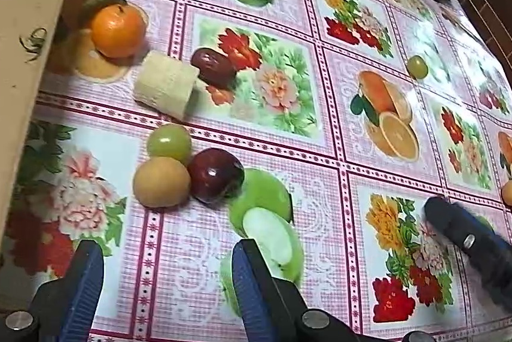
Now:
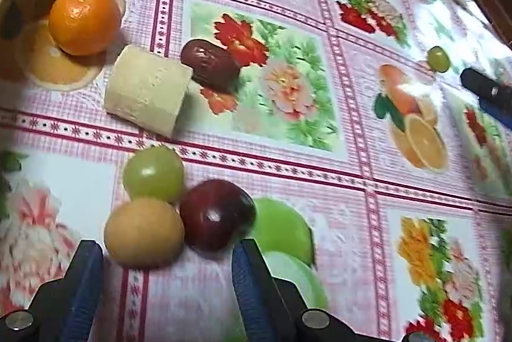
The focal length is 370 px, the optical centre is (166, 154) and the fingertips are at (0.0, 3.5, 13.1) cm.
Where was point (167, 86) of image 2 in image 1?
[181, 82]
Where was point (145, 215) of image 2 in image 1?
[162, 170]
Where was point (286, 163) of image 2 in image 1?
[272, 144]
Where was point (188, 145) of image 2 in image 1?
[195, 127]
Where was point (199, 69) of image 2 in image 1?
[205, 70]
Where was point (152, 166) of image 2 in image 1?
[168, 138]
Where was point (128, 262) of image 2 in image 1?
[148, 204]
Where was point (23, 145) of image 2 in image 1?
[71, 121]
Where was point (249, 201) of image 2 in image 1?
[241, 168]
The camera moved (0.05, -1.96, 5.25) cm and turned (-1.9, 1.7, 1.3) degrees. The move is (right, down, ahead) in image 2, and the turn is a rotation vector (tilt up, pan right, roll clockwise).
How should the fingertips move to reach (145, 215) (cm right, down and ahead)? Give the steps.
Match in image 1: (162, 170)
Lens distortion: small
Corrected for the turn = (162, 170) rotated by (1.9, -1.7, -1.3) degrees = (151, 158)
Shift in y = 158 - 215 = -57 px
Pixels from centre = 158 - 154 = 4 px
Depth = (focal length * move down - pixels from centre * move ahead) / shift = (370 * (-1.96) - 4 * 5.25) / (-57) = (-725.2 - 21) / (-57) = -746.2 / (-57) = 13.1 cm
Right of the camera = (x - centre x) * depth / focal length = (145 - 166) * 13.1 / 370 = -0.7 cm
Down from the camera = (y - centre y) * depth / focal length = (215 - 154) * 13.1 / 370 = 2.2 cm
From the fingertips = (right, down, depth) - fingertips = (-0.7, 2.2, 13.1) - (0.0, 3.5, 13.1) = (-0.7, -1.3, 0.0) cm
Between the fingers? maybe
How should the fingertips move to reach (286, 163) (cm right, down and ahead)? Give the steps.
Match in image 1: (272, 144)
Lens distortion: small
Corrected for the turn = (272, 144) rotated by (1.9, -1.7, -1.3) degrees = (260, 130)
Shift in y = 130 - 163 = -33 px
Pixels from centre = 130 - 154 = -24 px
Depth = (focal length * move down - pixels from centre * move ahead) / shift = (370 * (-1.96) - (-24) * 5.25) / (-33) = (-725.2 - (-126)) / (-33) = -599.2 / (-33) = 18.2 cm
Right of the camera ~ 6.1 cm
Down from the camera ~ 0.5 cm
From the fingertips = (right, down, depth) - fingertips = (6.1, 0.5, 18.2) - (0.0, 3.5, 13.1) = (6.1, -3.0, 5.1) cm
Between the fingers? no
